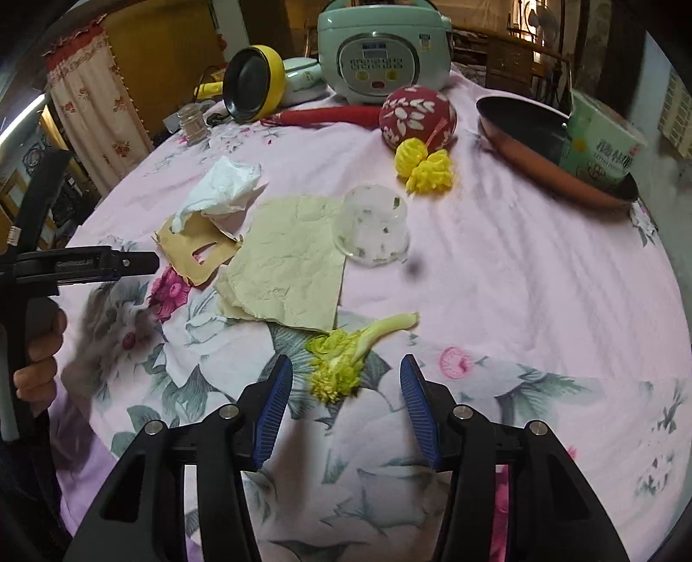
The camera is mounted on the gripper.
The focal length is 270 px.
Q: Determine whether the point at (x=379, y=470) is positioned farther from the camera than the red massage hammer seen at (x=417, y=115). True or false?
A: false
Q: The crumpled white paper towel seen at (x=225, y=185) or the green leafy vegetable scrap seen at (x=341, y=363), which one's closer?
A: The green leafy vegetable scrap, I think.
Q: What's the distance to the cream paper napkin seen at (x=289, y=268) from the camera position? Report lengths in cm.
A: It's roughly 17.6 cm from the lens.
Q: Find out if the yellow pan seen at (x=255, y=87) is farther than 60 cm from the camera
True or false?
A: false
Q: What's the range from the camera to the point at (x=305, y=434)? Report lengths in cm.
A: 12.8 cm.
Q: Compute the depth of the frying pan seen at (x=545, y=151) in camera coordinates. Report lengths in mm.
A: Close to 259 mm.
